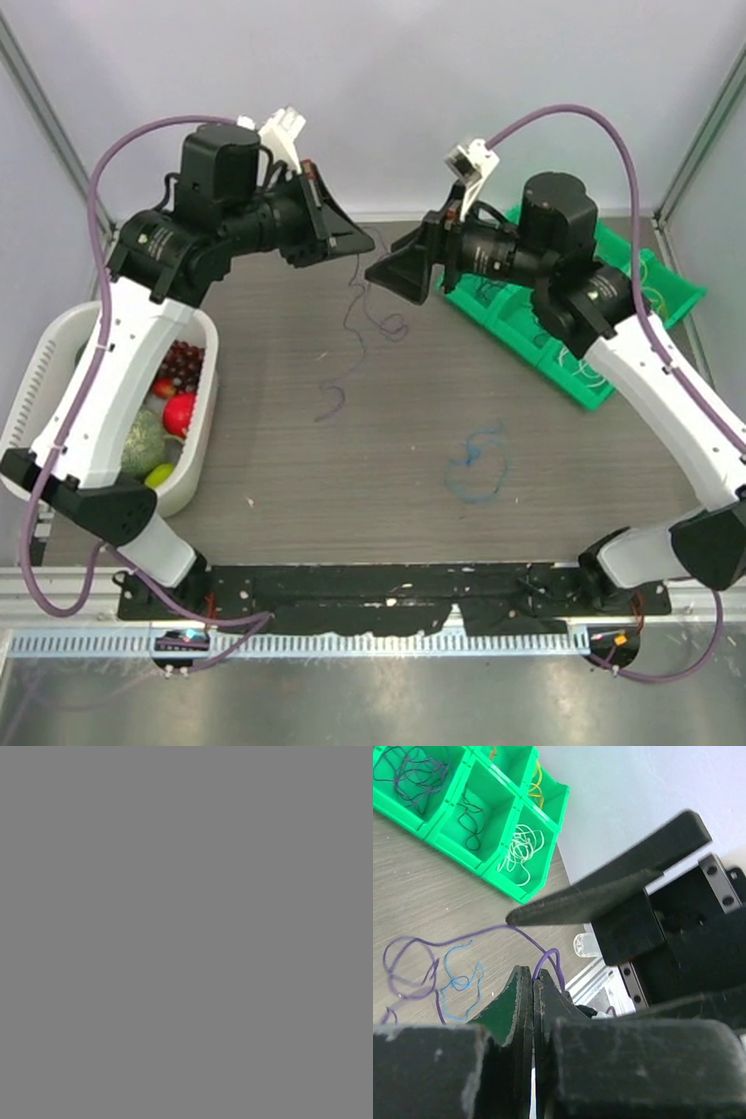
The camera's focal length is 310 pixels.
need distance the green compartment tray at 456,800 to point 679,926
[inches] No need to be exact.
roughly 17 inches
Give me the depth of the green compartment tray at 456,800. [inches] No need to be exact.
roughly 20 inches
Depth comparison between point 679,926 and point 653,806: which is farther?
point 653,806
